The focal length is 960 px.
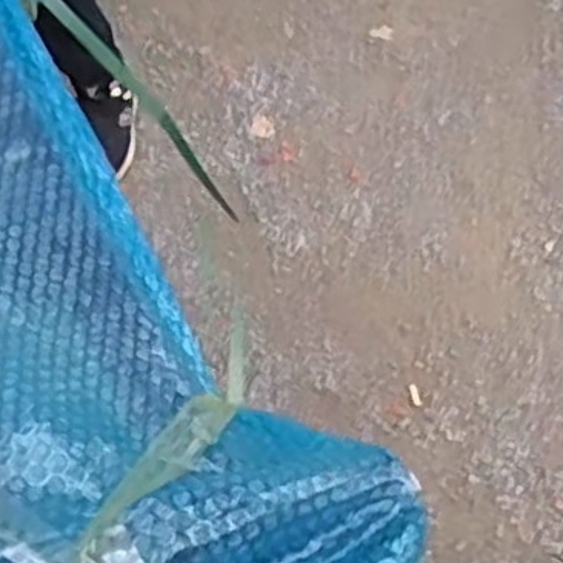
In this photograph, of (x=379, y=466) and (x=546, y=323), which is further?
(x=546, y=323)

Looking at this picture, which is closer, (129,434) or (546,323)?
(129,434)

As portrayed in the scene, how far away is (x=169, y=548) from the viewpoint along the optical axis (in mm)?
481

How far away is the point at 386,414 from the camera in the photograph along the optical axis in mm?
1388

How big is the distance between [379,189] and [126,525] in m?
1.136

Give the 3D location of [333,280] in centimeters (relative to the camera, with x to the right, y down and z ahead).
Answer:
(7.8, -0.2, 147.3)

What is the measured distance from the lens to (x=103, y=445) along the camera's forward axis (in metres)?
0.543

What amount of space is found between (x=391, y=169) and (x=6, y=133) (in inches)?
38.34

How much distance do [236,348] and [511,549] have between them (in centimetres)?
46.4

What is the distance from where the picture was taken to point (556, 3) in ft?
5.890

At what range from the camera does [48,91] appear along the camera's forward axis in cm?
73.0

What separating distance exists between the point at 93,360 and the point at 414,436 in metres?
0.854

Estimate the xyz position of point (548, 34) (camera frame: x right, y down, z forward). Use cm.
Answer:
(48.4, -45.1, 176.3)

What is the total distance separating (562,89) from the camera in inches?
67.40

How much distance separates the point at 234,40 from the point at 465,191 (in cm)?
47.9

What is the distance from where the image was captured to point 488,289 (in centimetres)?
147.8

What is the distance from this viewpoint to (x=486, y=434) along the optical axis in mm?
1382

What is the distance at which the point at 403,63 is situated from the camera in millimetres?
1686

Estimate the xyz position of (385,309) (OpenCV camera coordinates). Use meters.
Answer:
(0.155, 0.042, 1.459)

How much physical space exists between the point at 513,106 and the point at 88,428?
130.4cm
